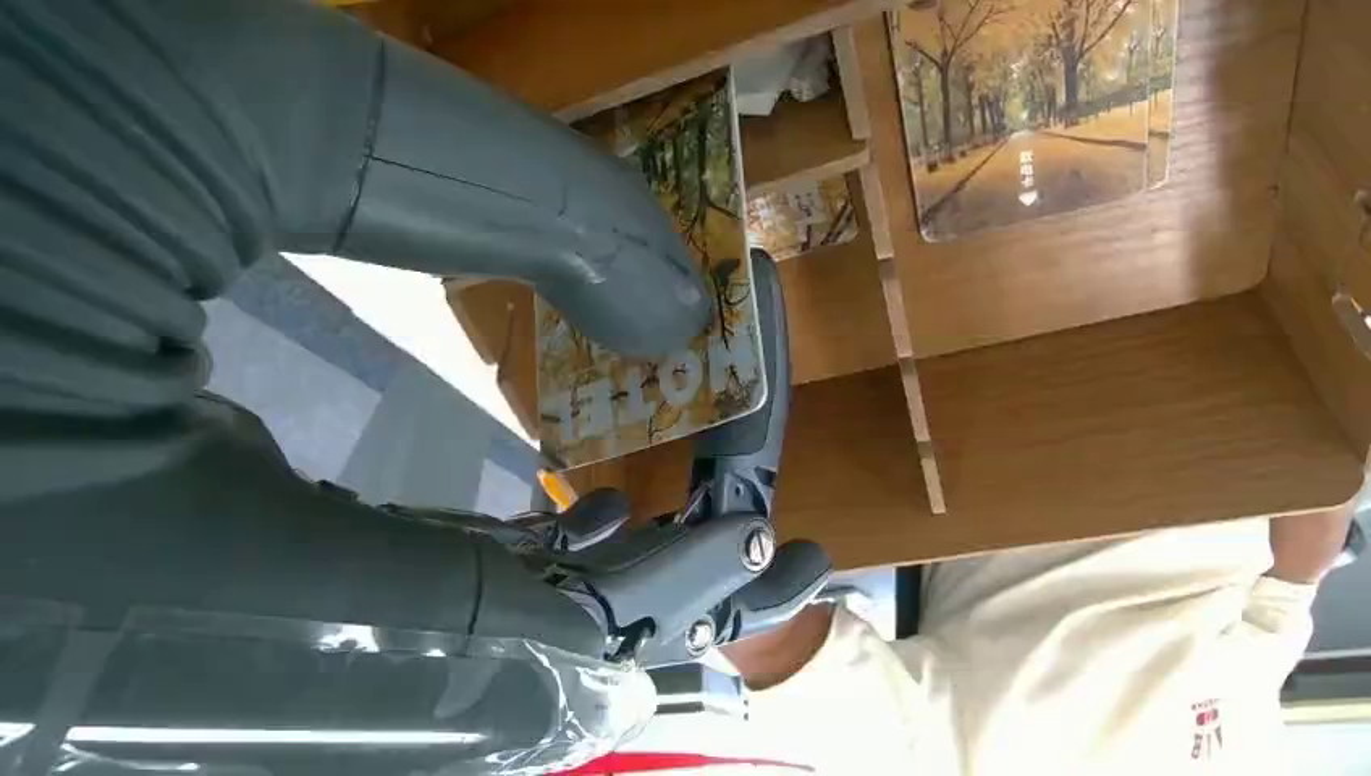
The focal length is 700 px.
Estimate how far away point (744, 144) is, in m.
0.14
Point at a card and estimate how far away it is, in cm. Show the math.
Pixel: (1020, 71)
Endpoints: (904, 120), (1148, 120)
Size in the image = 1148 - 904 = 244 px
Real size ~ 5.8 cm
Depth = focal length * real size / size in the image = 700 * 5.8 / 244 = 16.6 cm
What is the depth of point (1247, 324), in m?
0.19
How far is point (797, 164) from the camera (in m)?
0.14
